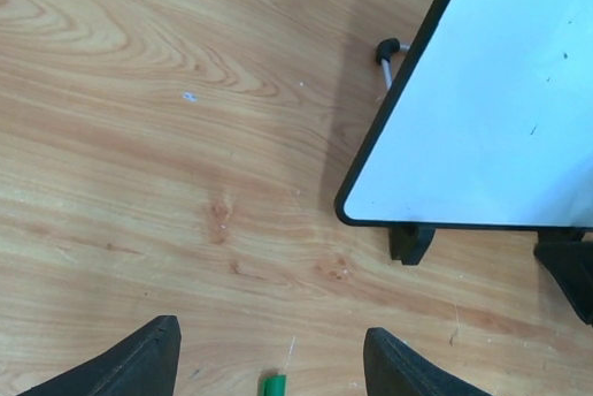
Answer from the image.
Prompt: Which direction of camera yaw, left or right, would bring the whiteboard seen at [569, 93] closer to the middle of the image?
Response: right

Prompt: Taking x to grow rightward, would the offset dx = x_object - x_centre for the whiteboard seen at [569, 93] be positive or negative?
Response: positive

